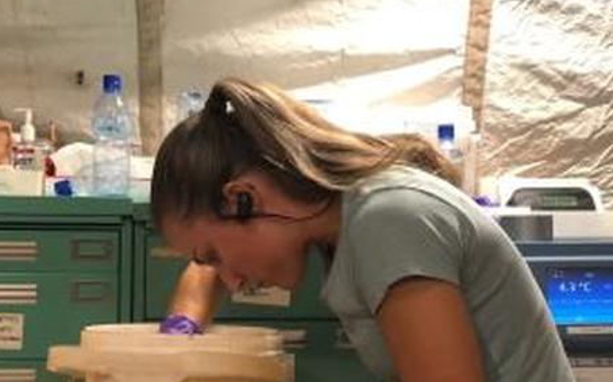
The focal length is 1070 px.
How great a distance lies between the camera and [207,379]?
1412 millimetres

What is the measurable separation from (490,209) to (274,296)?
526 mm

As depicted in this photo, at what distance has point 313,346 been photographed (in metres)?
2.09

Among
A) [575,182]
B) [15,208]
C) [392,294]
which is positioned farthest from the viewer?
[575,182]

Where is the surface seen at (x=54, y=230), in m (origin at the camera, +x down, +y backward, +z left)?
(0.07, -2.02, 0.48)

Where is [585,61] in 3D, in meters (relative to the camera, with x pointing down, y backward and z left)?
(-0.32, -2.70, -0.69)

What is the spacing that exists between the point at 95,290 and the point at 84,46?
0.75 metres

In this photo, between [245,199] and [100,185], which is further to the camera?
[100,185]

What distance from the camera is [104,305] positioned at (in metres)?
2.03

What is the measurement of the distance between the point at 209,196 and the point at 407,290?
304 mm

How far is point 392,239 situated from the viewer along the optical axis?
4.09ft

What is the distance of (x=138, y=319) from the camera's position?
2.04 meters

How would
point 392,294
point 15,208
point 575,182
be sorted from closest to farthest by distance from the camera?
1. point 392,294
2. point 15,208
3. point 575,182

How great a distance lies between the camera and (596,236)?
2.24 meters

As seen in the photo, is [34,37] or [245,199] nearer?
[245,199]

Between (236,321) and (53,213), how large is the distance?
410 millimetres

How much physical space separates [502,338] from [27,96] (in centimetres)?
156

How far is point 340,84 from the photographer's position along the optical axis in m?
2.64

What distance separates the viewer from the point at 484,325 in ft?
4.35

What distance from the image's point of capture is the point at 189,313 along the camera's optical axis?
1.72m

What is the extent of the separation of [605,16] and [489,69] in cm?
32

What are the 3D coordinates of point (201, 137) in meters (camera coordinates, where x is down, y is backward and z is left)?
(-0.07, -1.40, 0.14)

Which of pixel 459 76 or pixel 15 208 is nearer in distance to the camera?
pixel 15 208
